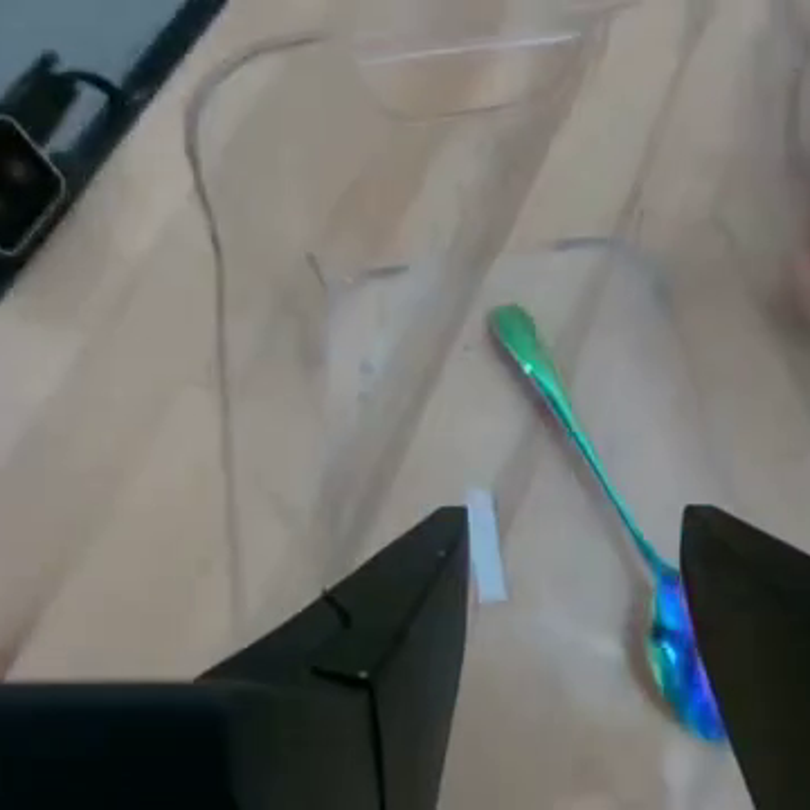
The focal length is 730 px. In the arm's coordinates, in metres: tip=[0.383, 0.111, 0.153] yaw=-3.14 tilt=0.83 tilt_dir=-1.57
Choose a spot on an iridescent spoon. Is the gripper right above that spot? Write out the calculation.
Iridescent spoon: pixel (671, 651)
Spot straight below the gripper: (537, 667)
Gap right in the picture ≈ 0.044 m
Gap up in the picture ≈ 0.005 m
Picture right, in the arm's axes = (cos(yaw), sin(yaw)) = (cos(-3.14), sin(-3.14)) = (-1.000, -0.002)
Picture up, in the arm's axes = (-sin(yaw), cos(yaw)) = (0.002, -1.000)
Move = gap right × picture right + gap up × picture up = 0.044 × (-1.000, -0.002) + 0.005 × (0.002, -1.000) = (-0.044, -0.005) m
New position = tip + move = (0.383, 0.111) + (-0.044, -0.005) = (0.339, 0.106) m
Distance to move = √((-0.044)² + (-0.005)²) = 0.044 m
Lined up (within 0.02 m)? 0.044 ≥ 0.02, so no
